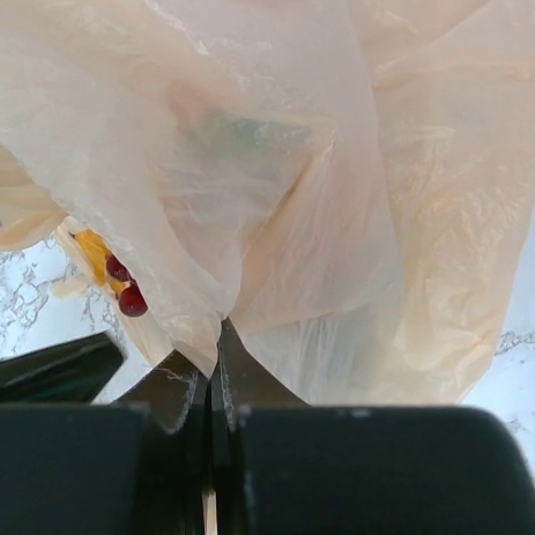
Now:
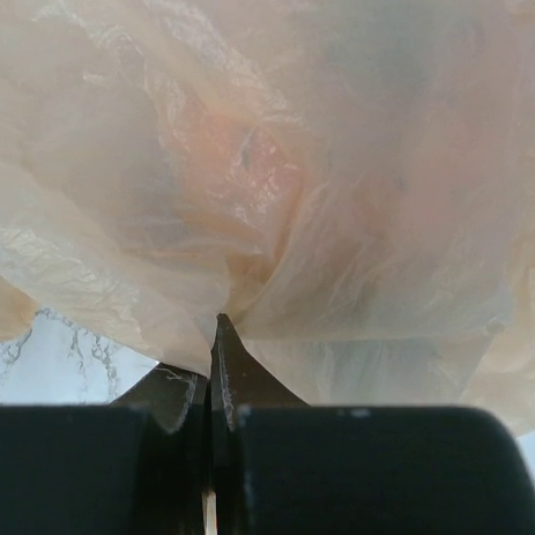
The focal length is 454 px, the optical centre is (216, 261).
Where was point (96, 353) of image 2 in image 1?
[106, 317]
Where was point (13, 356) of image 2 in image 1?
[30, 320]
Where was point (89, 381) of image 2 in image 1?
hidden
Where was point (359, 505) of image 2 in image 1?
on the gripper
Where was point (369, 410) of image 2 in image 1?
on the gripper
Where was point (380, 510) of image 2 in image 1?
on the gripper
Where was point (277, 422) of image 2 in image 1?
on the gripper
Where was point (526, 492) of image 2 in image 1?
on the gripper
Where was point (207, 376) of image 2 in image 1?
on the gripper
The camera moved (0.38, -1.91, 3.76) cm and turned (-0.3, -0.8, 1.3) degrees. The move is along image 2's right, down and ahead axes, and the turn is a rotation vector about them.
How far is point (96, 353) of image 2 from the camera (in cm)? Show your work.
Match in image 1: (106, 317)
Lens distortion: small
Without the rotation = (106, 317) rotated by (0.3, 0.8, -1.3) degrees = (114, 317)
Parallax in y = 317 - 353 = -36 px
Pixels from centre = 317 - 261 = 56 px
Depth = (focal length * move down - pixels from centre * move ahead) / parallax = (454 * (-1.91) - 56 * 3.76) / (-36) = (-867.14 - 210.56) / (-36) = -1077.7 / (-36) = 29.9 cm
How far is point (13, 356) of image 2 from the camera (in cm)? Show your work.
Match in image 1: (30, 320)
Lens distortion: small
Without the rotation = (30, 320) rotated by (0.3, 0.8, -1.3) degrees = (39, 321)
Parallax in y = 321 - 356 = -35 px
Pixels from centre = 321 - 261 = 60 px
Depth = (focal length * move down - pixels from centre * move ahead) / parallax = (454 * (-1.91) - 60 * 3.76) / (-35) = (-867.14 - 225.6) / (-35) = -1092.74 / (-35) = 31.2 cm
